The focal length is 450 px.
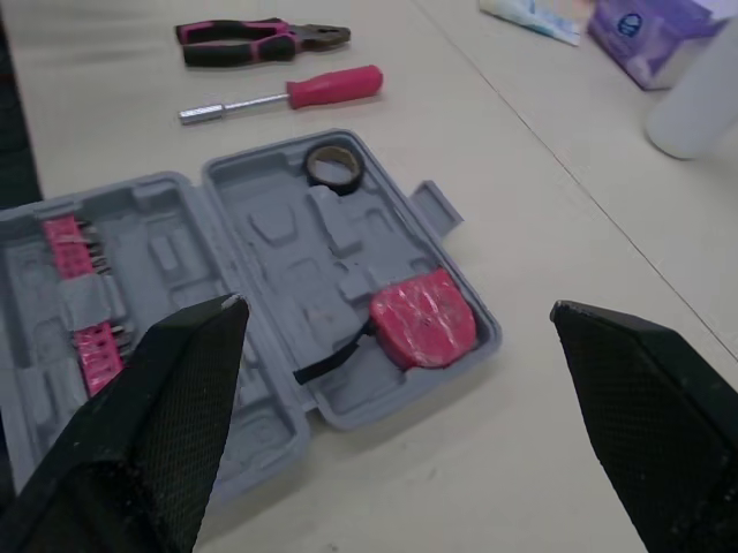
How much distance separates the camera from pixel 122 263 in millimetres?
264

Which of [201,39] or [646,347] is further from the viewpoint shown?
[201,39]

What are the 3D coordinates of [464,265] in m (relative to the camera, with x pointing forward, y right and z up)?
(0.322, 0.066, 0.010)

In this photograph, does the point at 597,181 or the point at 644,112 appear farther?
the point at 644,112

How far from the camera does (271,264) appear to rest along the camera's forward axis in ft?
0.93

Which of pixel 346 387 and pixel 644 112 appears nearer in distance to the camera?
pixel 346 387

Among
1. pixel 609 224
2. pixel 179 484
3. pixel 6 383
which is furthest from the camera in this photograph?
pixel 609 224

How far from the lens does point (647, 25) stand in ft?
1.58

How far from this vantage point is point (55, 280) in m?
0.25

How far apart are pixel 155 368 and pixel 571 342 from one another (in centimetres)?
8.0

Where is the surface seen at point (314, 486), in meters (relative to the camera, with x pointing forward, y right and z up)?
(0.226, -0.029, -0.105)

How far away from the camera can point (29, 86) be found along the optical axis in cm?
34.0

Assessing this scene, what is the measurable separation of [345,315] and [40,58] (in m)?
0.33

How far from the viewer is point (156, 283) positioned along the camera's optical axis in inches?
10.25

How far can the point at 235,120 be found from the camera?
0.36 meters

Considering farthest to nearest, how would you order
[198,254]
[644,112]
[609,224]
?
[644,112]
[609,224]
[198,254]

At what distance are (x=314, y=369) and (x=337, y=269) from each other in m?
0.08

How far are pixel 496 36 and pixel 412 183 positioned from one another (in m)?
0.27

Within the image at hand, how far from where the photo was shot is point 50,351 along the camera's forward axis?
231mm

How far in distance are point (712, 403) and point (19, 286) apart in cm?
30.5

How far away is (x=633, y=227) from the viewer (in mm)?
380

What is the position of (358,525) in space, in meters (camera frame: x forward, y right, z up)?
(0.221, -0.007, -0.121)

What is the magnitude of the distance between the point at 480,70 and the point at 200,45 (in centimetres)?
27.2
